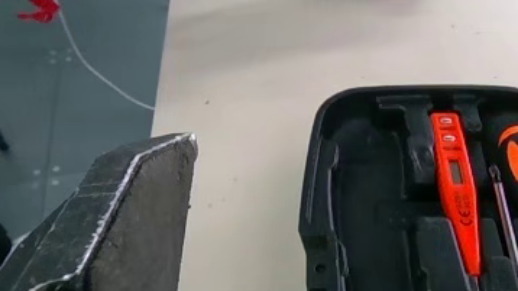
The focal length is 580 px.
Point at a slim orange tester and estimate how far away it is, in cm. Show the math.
Position in the image: (456, 190)
Opposite edges: (440, 197), (476, 191)
Apparent size = sqrt((476 - 440)^2 + (197 - 191)^2) = 36 px
Actual size: about 1.8 cm
Depth = focal length * actual size / apparent size = 580 * 1.8 / 36 = 29.0 cm
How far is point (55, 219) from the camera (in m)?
0.066
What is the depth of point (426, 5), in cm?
43.7
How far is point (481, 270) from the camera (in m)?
0.253
